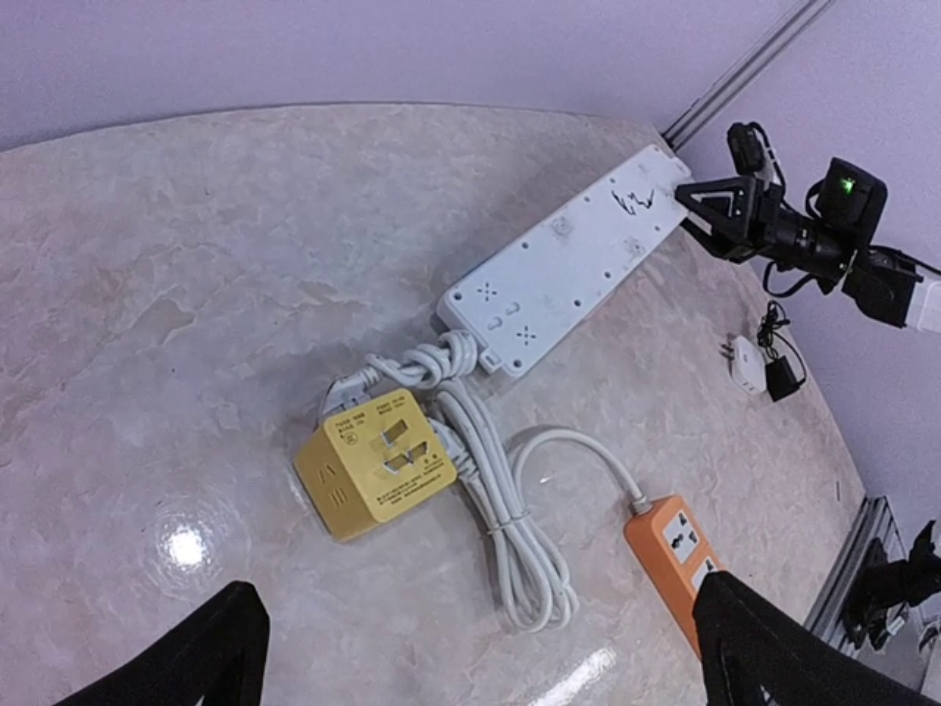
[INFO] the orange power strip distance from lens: 36.7 centimetres
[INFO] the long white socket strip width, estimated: 7.9 centimetres
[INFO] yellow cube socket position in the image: (375,464)
